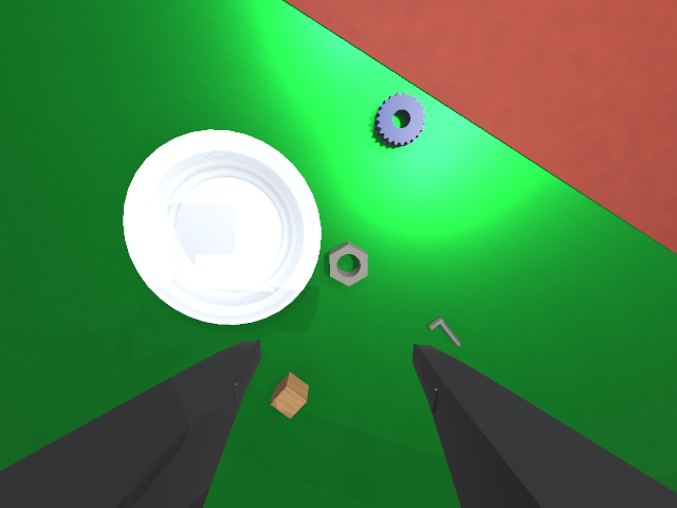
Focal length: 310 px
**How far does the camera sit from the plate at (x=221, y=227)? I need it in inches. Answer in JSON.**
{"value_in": 10.5}

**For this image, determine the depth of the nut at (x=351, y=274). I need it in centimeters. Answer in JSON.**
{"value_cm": 27.1}

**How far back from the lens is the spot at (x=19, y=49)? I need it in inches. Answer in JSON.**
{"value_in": 9.4}

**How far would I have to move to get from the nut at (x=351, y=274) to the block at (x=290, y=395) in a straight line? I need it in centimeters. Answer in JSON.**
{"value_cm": 12.4}

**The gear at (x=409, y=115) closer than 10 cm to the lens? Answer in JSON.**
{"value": false}

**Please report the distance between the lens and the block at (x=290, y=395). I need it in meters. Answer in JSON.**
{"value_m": 0.280}

